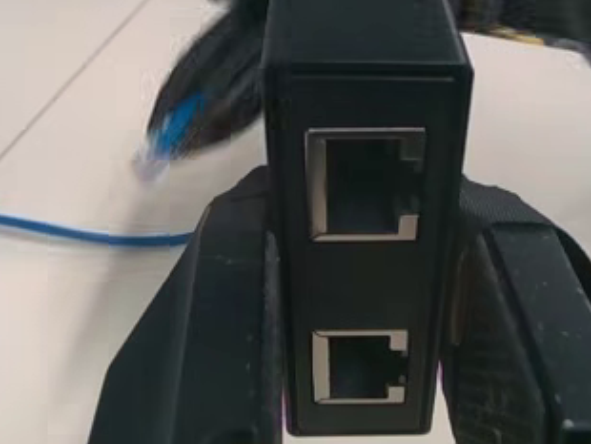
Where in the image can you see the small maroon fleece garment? not in this picture
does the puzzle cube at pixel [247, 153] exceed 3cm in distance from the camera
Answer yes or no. not in the image
